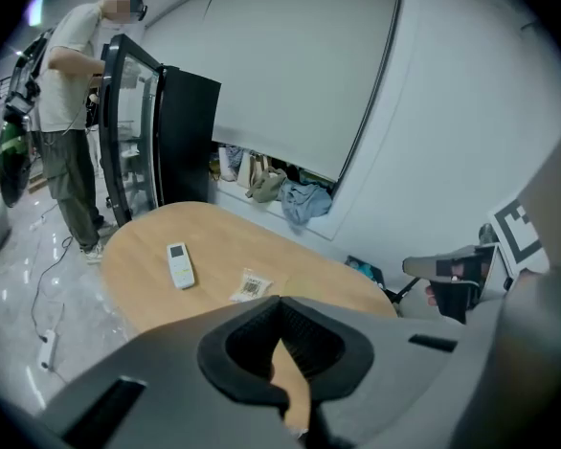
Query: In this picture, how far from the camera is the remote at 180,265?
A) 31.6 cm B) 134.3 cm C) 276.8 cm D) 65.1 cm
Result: A) 31.6 cm
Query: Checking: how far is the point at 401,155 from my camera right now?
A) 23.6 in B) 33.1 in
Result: A) 23.6 in
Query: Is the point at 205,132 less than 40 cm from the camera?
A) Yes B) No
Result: B) No
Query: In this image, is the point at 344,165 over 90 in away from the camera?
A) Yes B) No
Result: B) No
